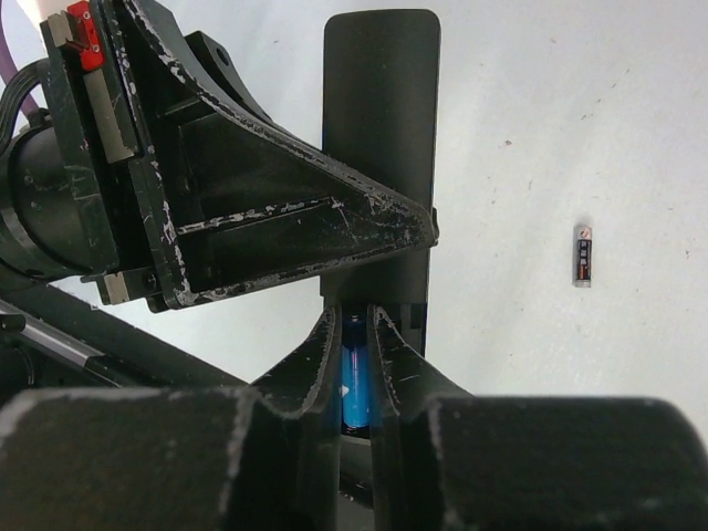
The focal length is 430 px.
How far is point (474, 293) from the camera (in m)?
0.318
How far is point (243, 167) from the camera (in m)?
0.142
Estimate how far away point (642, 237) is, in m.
0.300
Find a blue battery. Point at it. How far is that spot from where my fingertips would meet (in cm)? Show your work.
Where the fingertips would meet: at (355, 317), depth ≈ 14.9 cm
Blue battery: at (355, 351), depth ≈ 14.8 cm
Ahead = object depth - fingertip depth = 14.8 - 14.9 = -0.1 cm
Right of the fingertips ≈ 0.0 cm
Down from the fingertips ≈ 1.1 cm
Straight-line distance = √(ahead² + right² + down²) = √((-0.1)² + 0.0² + 1.1²) = 1.1 cm
